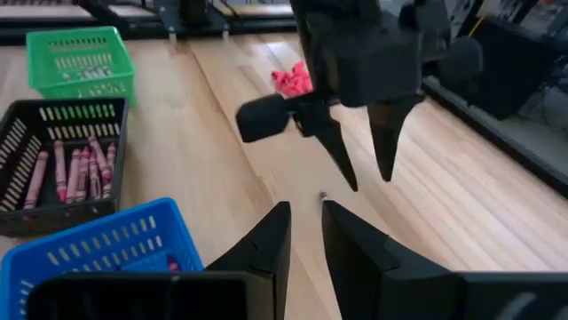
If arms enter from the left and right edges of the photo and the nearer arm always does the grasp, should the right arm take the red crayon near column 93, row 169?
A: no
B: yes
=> A: no
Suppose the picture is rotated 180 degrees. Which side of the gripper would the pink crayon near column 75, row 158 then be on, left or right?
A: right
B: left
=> A: right
